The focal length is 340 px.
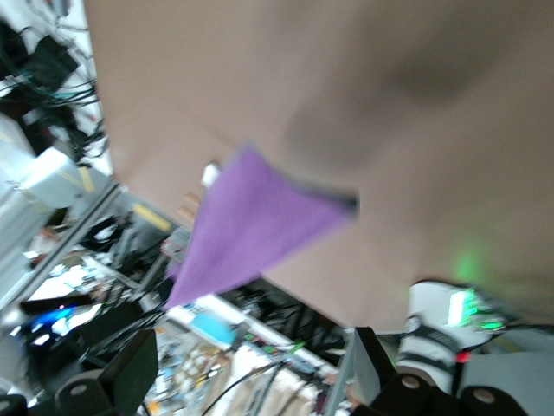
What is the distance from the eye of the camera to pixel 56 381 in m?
0.415

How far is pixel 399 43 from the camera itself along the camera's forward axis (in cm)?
40.4

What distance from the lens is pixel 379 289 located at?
91.8cm

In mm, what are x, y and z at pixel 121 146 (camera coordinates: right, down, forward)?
(-454, -180, 961)

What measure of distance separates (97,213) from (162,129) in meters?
0.642

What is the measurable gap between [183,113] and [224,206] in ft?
1.381

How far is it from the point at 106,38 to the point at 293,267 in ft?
2.515

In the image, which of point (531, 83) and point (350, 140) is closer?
point (531, 83)

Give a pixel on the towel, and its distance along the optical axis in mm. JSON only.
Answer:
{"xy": [251, 222], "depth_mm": 361}

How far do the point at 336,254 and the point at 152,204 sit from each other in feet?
2.309

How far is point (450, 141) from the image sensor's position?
0.474 meters

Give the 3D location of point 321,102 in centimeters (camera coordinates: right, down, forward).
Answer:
(6.7, -16.8, 52.6)

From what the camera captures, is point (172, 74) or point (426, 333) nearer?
point (172, 74)

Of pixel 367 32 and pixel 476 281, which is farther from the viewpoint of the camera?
pixel 476 281

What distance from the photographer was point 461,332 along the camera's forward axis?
2.400 feet

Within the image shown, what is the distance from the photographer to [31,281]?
1145 mm

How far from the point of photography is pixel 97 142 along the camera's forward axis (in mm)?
979

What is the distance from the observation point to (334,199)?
1.166ft
